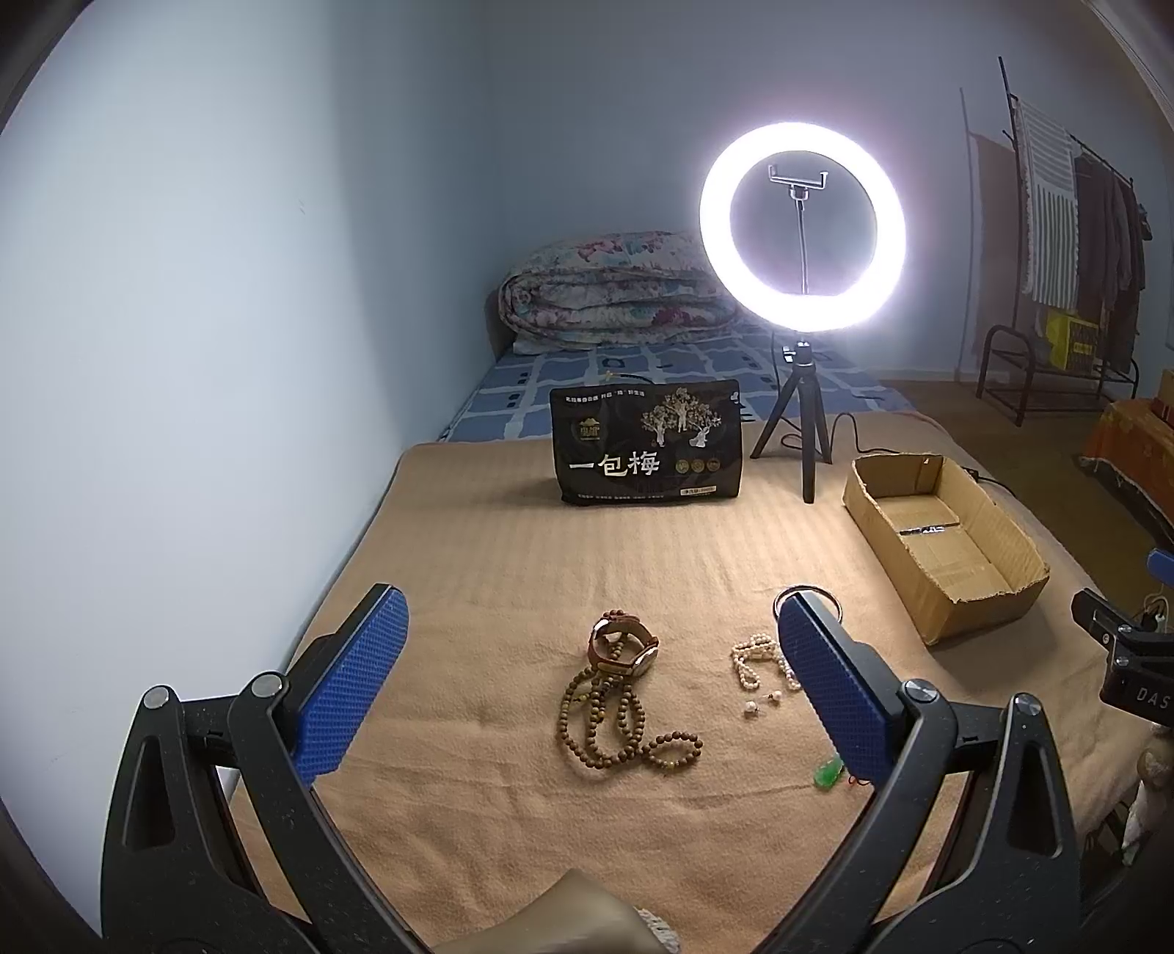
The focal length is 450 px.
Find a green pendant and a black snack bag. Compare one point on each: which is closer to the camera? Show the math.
Green pendant: at (831, 773), depth ~ 23.5 cm
Black snack bag: at (650, 448), depth ~ 55.5 cm
Compare the depths: 23.5 < 55.5
Answer: green pendant
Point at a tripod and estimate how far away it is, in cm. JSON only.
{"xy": [806, 416], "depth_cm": 53.5}
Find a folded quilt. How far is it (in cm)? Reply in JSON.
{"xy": [617, 294], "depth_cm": 121.6}
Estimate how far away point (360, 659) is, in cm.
8.3
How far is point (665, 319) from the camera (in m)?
1.253
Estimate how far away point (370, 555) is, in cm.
51.0
